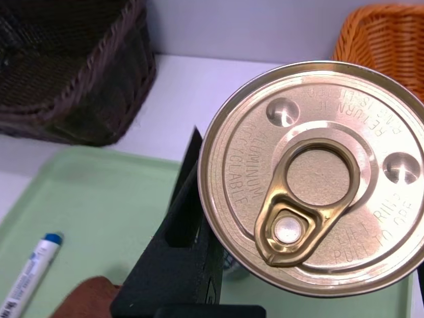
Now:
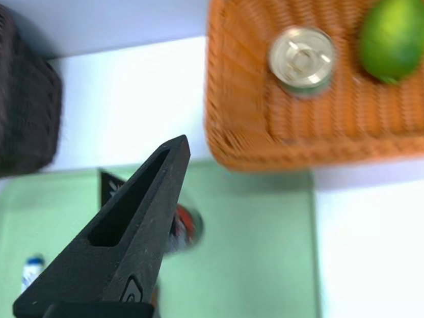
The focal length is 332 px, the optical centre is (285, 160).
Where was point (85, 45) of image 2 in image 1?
[192, 47]
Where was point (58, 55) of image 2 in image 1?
[162, 52]
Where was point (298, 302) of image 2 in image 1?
out of view
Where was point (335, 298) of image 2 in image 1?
out of view
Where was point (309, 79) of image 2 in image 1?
out of view
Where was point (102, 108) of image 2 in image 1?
[186, 105]
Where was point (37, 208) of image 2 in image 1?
[81, 183]
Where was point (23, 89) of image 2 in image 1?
[125, 59]
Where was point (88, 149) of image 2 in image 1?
[157, 139]
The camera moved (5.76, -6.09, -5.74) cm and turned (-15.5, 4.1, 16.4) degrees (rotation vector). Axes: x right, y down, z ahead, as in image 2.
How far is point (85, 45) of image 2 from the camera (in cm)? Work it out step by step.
Same point in image 1: (192, 47)
Lens distortion: small
With the camera's turn undone = (192, 47) rotated by (15.5, -4.1, -16.4) degrees = (104, -28)
Parallax in y = -28 - 45 = -73 px
Pixels from centre = -28 - 160 = -188 px
Depth = (focal length × move down - pixels from centre × move ahead) / parallax = (332 × (-6.09) - (-188) × (-5.74)) / (-73) = (-2021.88 - 1079.12) / (-73) = -3101 / (-73) = 42.5 cm
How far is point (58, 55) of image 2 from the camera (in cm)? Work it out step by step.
Same point in image 1: (162, 52)
Lens distortion: small
With the camera's turn undone = (162, 52) rotated by (15.5, -4.1, -16.4) degrees = (73, -12)
Parallax in y = -12 - 55 = -67 px
Pixels from centre = -12 - 160 = -172 px
Depth = (focal length × move down - pixels from centre × move ahead) / parallax = (332 × (-6.09) - (-172) × (-5.74)) / (-67) = (-2021.88 - 987.28) / (-67) = -3009.16 / (-67) = 44.9 cm
